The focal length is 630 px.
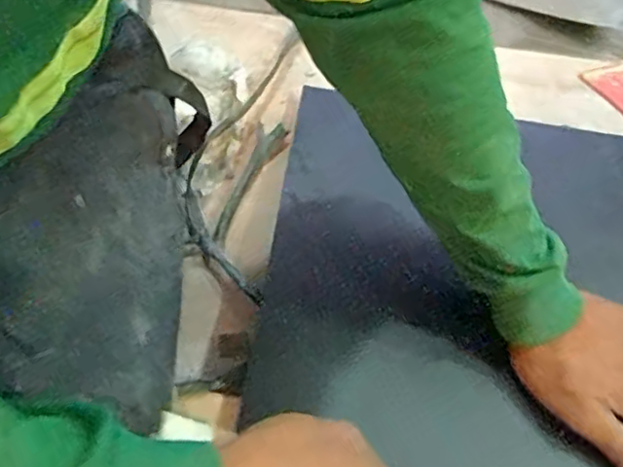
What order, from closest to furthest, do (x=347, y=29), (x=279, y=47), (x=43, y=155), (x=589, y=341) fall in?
(x=347, y=29)
(x=43, y=155)
(x=589, y=341)
(x=279, y=47)

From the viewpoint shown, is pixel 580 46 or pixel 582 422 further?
pixel 580 46

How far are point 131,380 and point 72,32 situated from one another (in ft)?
0.707

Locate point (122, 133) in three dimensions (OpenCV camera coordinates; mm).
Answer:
(-141, -75, 452)

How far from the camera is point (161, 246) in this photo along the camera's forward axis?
0.455 metres

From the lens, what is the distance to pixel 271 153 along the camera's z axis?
0.609m

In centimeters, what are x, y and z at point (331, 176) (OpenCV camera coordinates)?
(1.7, -5.5, 57.9)

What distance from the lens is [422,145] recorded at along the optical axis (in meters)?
0.410

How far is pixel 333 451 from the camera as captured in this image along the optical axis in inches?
12.52

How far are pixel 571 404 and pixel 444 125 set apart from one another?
21.4 cm

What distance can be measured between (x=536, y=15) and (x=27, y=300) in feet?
2.120

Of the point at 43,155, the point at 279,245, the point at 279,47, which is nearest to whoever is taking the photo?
the point at 43,155

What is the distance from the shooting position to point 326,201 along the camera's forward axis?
1.845 feet

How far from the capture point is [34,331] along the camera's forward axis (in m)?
0.384

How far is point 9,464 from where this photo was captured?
0.254 metres

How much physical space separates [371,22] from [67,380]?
0.279 m

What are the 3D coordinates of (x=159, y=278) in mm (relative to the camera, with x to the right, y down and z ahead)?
(-108, 30, 443)

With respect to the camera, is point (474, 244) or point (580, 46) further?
point (580, 46)

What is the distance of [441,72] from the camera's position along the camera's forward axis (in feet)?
1.213

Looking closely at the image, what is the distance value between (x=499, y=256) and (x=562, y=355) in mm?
89

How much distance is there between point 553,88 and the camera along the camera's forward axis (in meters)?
0.709

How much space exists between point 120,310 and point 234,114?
0.262 meters

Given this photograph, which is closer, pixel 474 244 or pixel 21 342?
pixel 21 342
